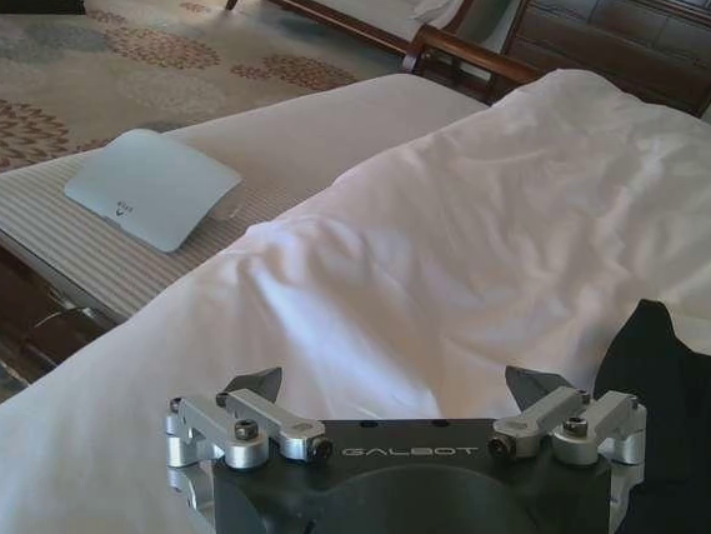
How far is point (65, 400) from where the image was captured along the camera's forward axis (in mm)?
228

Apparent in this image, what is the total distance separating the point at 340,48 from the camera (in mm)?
3258

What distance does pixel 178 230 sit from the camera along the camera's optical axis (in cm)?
61.3

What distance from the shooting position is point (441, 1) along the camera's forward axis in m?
2.782

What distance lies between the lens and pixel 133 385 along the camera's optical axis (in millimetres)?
242

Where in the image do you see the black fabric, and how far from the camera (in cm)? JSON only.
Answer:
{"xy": [697, 433], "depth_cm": 31.5}

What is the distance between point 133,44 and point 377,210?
7.997ft

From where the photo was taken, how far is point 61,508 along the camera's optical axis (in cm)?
19.6

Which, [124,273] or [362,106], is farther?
[362,106]

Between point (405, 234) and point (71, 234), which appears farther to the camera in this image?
point (71, 234)

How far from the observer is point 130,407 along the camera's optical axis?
23.4cm

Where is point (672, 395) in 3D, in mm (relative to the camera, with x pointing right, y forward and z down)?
(211, 321, 86)

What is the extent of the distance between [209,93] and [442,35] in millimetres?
1054

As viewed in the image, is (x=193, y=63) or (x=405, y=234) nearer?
(x=405, y=234)

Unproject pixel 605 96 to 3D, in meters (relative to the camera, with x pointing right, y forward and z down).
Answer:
(0.651, 1.260, -0.443)

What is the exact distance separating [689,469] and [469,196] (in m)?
0.312

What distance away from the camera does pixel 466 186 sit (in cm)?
53.3

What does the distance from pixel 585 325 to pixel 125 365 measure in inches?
13.70
